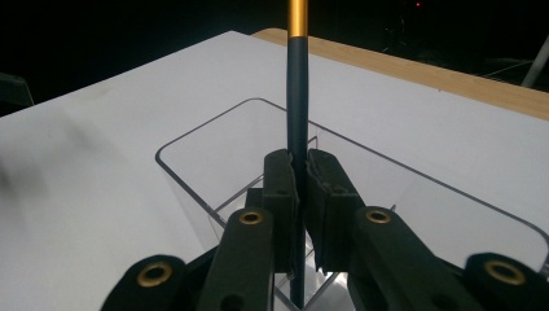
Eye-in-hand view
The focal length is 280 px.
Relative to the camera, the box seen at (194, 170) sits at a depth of 13.9 centimeters.
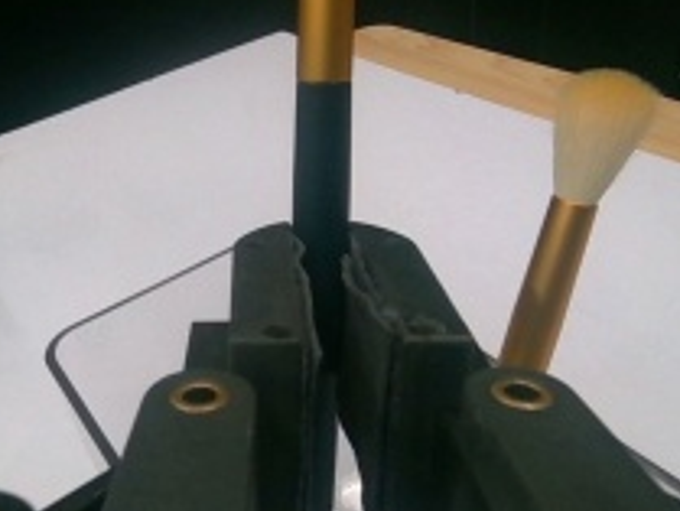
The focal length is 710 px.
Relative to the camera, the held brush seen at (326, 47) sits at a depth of 8.5 centimeters.
